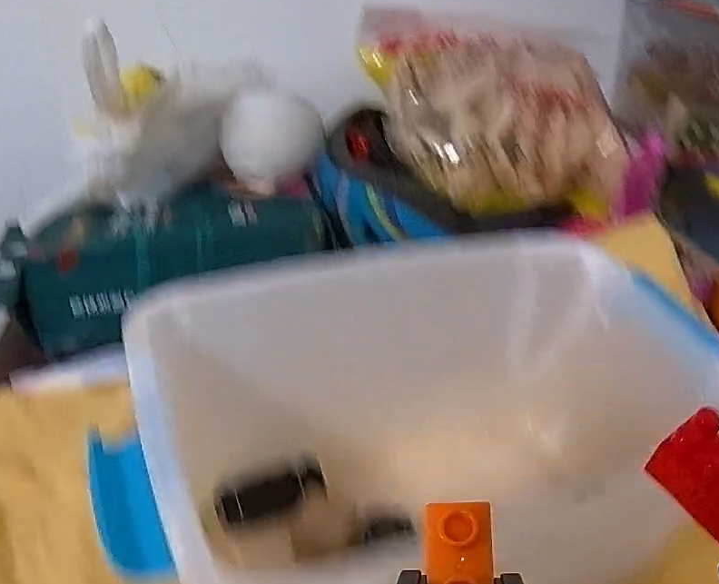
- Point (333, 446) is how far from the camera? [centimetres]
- about 39.8cm
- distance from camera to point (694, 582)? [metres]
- about 0.333m
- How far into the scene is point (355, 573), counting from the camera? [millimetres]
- about 196mm
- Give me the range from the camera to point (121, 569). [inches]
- about 8.9in
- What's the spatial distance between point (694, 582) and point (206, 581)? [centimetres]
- about 29.3cm
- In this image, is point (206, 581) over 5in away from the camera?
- yes
